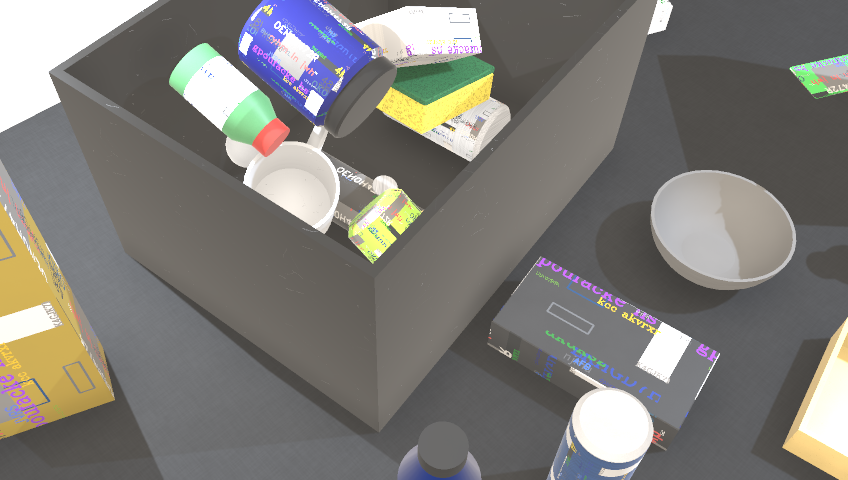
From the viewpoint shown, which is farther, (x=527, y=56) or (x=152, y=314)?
(x=527, y=56)

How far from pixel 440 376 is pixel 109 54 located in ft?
1.21

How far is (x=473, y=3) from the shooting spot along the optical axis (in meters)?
0.86

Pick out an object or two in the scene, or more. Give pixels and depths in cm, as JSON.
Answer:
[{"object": "box", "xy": [601, 345], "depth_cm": 69.0}, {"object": "sponge", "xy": [437, 92], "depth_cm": 74.5}]

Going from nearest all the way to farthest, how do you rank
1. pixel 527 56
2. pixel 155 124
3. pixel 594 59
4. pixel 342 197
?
pixel 594 59
pixel 155 124
pixel 342 197
pixel 527 56

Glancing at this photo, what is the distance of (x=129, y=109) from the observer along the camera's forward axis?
26.86 inches

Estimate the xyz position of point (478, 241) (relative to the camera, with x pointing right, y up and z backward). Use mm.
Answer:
(42, -1, -645)

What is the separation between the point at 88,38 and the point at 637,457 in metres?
0.75

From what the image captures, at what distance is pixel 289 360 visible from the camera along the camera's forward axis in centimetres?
69.7

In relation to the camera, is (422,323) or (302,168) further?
(302,168)

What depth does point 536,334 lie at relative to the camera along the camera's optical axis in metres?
0.69

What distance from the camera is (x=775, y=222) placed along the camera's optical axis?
2.564 feet

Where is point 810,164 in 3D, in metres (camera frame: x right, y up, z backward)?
(0.405, 0.079, -0.876)

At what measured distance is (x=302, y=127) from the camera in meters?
0.88

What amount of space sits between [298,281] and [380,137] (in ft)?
1.09

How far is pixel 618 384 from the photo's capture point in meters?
0.67

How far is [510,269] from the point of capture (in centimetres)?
77.3

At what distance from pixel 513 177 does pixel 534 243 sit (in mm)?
174
